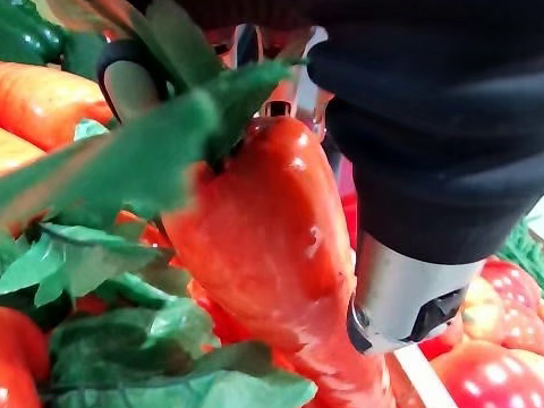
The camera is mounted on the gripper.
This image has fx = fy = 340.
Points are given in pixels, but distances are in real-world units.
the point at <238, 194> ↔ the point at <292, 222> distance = 1.7 cm.
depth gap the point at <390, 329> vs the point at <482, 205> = 2.3 cm.
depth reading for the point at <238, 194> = 9.0 cm.
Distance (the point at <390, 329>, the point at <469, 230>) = 3.2 cm.
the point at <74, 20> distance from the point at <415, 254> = 9.4 cm.
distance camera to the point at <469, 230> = 6.7 cm.
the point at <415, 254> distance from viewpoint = 7.1 cm.
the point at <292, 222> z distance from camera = 9.3 cm.
